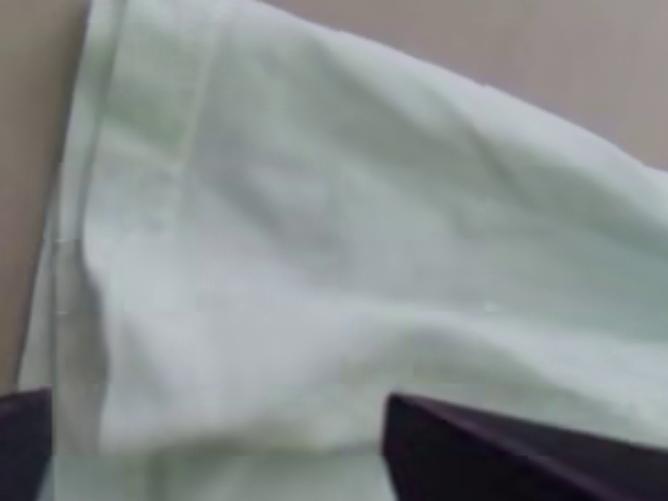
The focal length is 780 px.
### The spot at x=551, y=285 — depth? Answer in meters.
0.228

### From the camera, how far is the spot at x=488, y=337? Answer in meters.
0.217

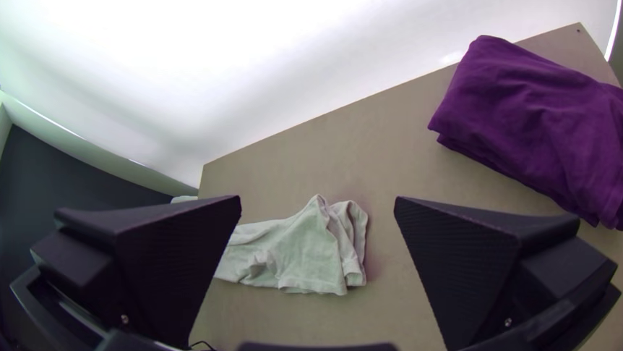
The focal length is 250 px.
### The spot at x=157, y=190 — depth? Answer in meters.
1.585

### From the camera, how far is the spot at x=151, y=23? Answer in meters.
0.355

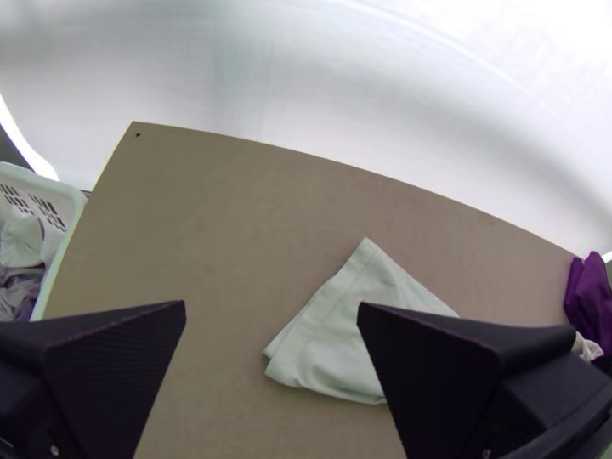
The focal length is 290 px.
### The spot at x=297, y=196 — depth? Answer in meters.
0.369

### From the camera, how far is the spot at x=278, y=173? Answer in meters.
0.378

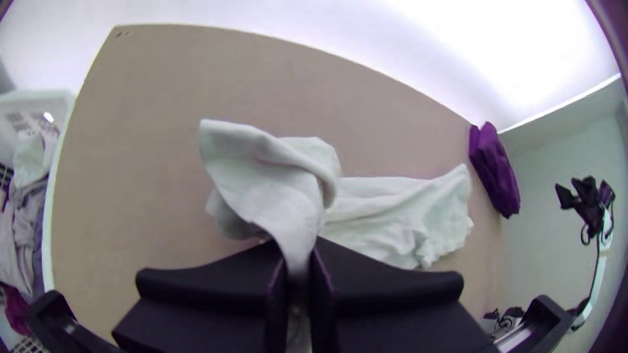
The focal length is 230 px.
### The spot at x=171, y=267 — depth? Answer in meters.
0.196

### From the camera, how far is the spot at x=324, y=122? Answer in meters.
0.316

